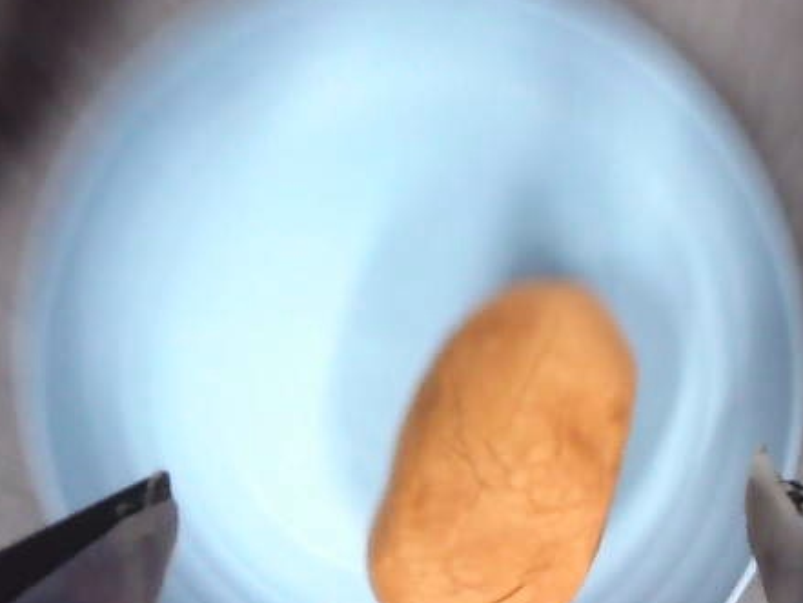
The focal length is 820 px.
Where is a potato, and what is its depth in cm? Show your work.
Pixel: (492, 520)
Edges: (399, 437), (611, 496)
Span in pixels = √((611 − 399)² + (496 − 437)²) = 220 px
Real span ≈ 5.0 cm
Distance = focal length × real span / span in pixels = 820 × 5.0 / 220 = 18.6 cm
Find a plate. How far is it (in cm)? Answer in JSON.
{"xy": [383, 133], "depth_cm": 22.8}
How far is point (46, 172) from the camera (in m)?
0.24
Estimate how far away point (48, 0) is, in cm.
24.2
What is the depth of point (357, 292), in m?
0.23
